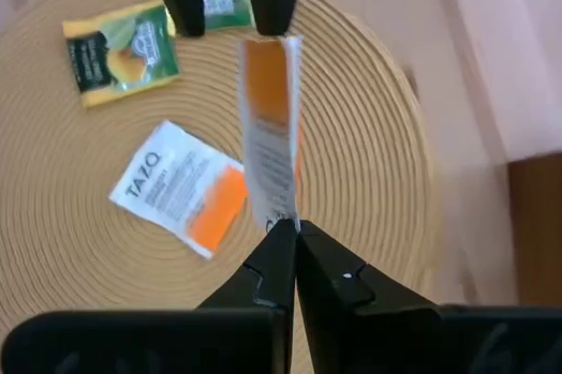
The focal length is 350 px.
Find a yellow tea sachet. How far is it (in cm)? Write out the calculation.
Location: (122, 56)
Endpoints: (73, 65), (170, 40)
Apparent span = sqrt((170 - 73)**2 + (65 - 40)**2) = 100 px
Physical span ~ 7.4 cm
Depth = focal length * physical span / apparent span = 350 * 7.4 / 100 = 25.9 cm
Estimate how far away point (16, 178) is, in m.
0.247
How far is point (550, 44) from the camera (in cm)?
23.7
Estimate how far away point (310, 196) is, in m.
0.235
